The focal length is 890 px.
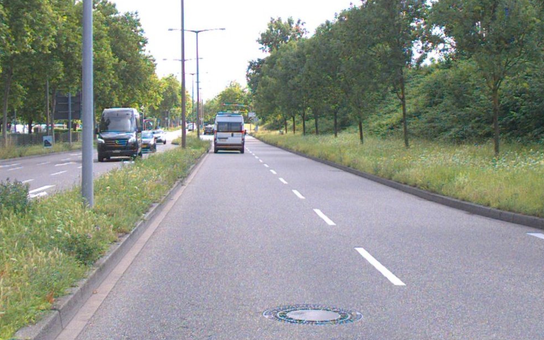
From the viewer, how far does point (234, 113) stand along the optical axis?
60.1 meters

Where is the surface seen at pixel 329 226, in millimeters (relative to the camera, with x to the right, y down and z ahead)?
(940, 882, 14798)

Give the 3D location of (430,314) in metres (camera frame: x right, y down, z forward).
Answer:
(1.36, 1.18, 7.72)

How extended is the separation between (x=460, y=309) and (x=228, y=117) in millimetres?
52372

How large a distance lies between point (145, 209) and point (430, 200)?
8.24 meters

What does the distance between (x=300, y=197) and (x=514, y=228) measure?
22.3ft

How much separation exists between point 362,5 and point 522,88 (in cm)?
1345

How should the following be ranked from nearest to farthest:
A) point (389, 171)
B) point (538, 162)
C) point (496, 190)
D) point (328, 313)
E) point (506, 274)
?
point (328, 313) → point (506, 274) → point (496, 190) → point (538, 162) → point (389, 171)

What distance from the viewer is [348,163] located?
37.1 metres

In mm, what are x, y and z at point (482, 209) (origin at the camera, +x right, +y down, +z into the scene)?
(4214, 753, 17915)

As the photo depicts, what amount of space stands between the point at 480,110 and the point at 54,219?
30297mm

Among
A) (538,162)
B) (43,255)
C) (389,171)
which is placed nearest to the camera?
(43,255)

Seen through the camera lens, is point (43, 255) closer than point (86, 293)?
No

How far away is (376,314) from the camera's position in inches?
307

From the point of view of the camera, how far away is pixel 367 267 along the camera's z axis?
10.4m

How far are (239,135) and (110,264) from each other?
5071 centimetres

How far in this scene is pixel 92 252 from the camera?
9.27 metres

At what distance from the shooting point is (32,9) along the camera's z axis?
4349cm

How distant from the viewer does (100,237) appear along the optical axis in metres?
10.2

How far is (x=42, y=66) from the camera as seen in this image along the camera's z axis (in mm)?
62809

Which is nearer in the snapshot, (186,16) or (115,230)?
(115,230)

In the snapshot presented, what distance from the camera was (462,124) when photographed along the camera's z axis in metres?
39.0

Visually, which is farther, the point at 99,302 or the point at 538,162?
the point at 538,162
